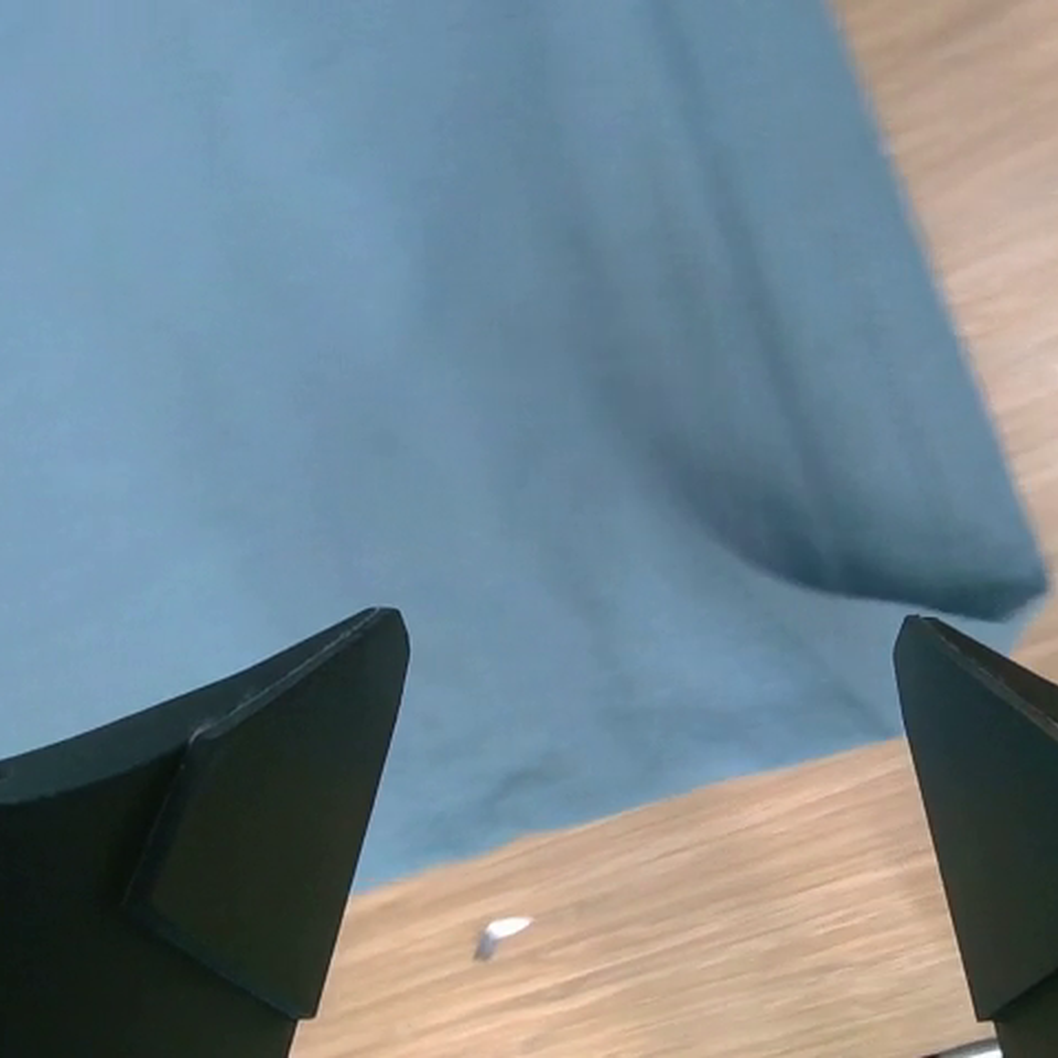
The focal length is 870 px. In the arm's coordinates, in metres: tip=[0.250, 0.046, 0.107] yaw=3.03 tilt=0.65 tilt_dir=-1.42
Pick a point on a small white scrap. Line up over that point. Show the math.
Small white scrap: pixel (508, 929)
Where the gripper would land: (716, 509)
Offset right in the image ≈ -0.069 m
Offset up in the image ≈ -0.151 m
Image right, in the arm's axes = (cos(yaw), sin(yaw)) = (cos(3.03), sin(3.03)) = (-0.994, 0.111)
Image up, in the arm's axes = (-sin(yaw), cos(yaw)) = (-0.111, -0.994)
Move = offset right × image right + offset up × image up = -0.069 × (-0.994, 0.111) + (-0.151) × (-0.111, -0.994) = (0.085, 0.142) m
Goal = tip + move = (0.250, 0.046) + (0.085, 0.142) = (0.335, 0.188) m
Length of the move = √(0.085² + 0.142²) = 0.165 m
Lined up before the move (within 0.02 m)? 0.165 ≥ 0.02, so no
